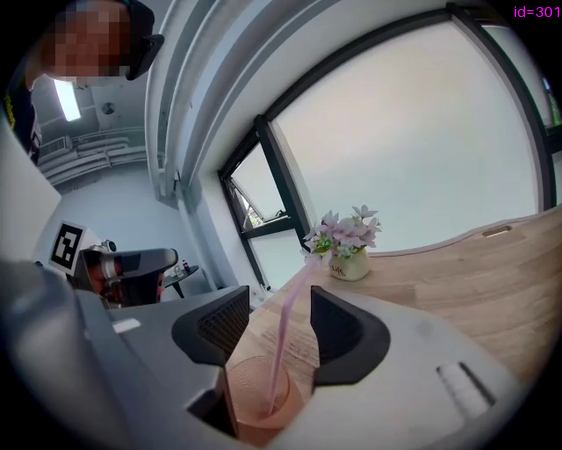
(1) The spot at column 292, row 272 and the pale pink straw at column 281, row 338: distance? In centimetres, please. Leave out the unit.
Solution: 107.6
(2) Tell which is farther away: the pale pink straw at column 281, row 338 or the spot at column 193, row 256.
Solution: spot at column 193, row 256
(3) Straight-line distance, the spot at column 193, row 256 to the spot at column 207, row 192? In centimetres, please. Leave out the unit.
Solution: 128.0
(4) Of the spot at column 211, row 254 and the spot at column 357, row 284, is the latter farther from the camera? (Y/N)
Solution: N.
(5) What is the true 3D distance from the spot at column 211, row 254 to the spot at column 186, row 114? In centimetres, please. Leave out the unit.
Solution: 181.2
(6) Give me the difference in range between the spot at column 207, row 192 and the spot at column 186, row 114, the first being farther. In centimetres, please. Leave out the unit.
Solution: 69.1
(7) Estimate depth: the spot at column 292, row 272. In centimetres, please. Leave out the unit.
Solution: 126.4
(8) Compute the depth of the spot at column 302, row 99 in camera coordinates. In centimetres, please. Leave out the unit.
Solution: 71.0
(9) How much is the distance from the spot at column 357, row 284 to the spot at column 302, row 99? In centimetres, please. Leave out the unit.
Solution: 108.0
